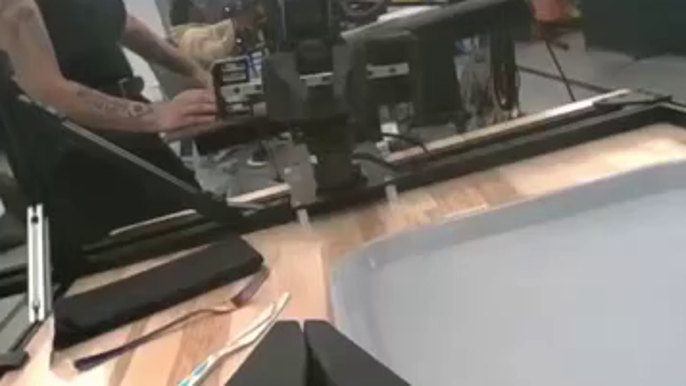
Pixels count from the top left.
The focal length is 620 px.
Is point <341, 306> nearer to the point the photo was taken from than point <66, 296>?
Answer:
yes
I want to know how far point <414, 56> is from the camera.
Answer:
60.8 centimetres
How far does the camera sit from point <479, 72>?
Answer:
141.7 centimetres
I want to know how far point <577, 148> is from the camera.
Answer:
76.3 centimetres
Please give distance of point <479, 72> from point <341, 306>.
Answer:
103.9 centimetres
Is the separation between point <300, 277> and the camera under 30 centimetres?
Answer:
no
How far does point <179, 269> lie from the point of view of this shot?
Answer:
66.7 centimetres
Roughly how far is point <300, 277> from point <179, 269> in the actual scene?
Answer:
15.3 centimetres
